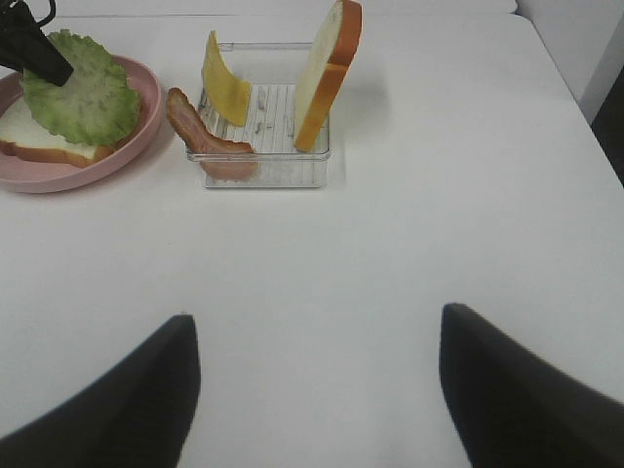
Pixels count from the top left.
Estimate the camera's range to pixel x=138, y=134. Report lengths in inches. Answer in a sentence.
Relative to the camera, pixel x=138, y=134 sits at a depth of 19.0 inches.
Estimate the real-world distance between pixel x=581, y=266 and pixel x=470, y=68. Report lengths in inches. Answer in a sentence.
The segment joining pixel x=581, y=266 and pixel x=470, y=68 has a length of 11.3 inches.
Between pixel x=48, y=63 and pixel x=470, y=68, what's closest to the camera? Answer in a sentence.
Of pixel x=48, y=63 and pixel x=470, y=68, nearest the camera position is pixel x=48, y=63.
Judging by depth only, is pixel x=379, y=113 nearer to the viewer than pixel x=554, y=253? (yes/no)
no
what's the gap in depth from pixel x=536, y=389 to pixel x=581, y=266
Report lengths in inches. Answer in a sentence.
Seen from the camera, pixel x=581, y=266 lies further off than pixel x=536, y=389 by about 12.9 inches.
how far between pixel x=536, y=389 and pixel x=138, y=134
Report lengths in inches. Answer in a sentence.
The vector from pixel x=536, y=389 to pixel x=138, y=134 has a length of 18.3 inches.
